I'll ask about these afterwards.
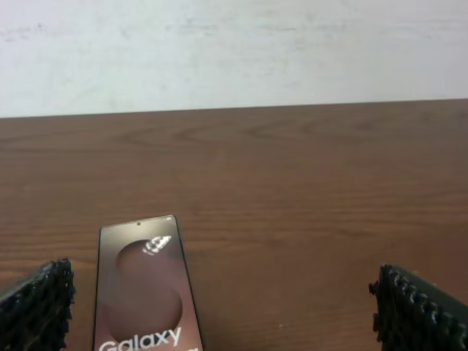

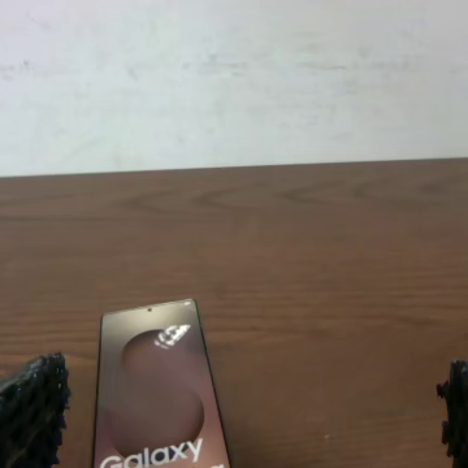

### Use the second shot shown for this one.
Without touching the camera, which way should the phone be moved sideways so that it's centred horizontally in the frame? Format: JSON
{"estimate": "right"}

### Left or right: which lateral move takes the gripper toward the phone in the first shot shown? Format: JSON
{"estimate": "left"}

